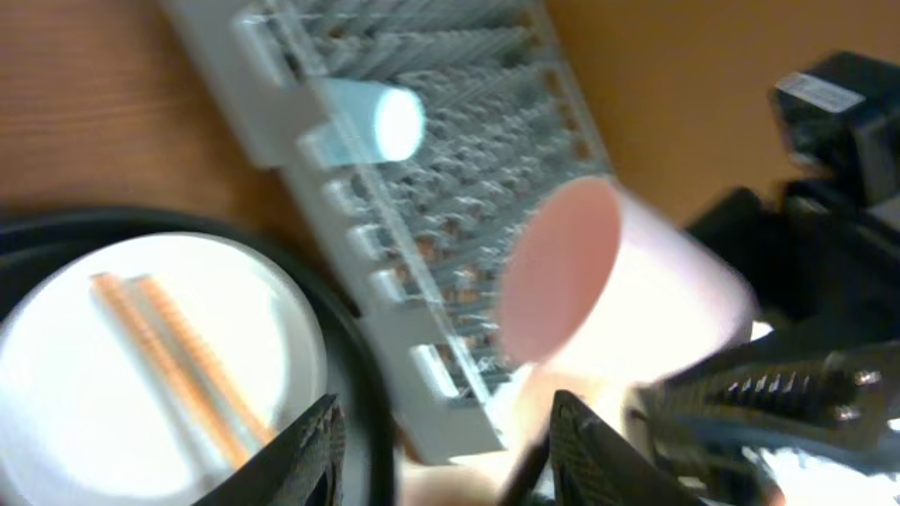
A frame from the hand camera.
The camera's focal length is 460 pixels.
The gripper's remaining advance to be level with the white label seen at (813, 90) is 9.5 cm.
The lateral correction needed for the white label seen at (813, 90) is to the right.
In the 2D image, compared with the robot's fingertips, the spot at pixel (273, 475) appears lower.
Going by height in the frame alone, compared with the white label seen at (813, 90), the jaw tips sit lower.
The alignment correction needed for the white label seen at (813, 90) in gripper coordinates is 12.6 cm right and 5.4 cm up.
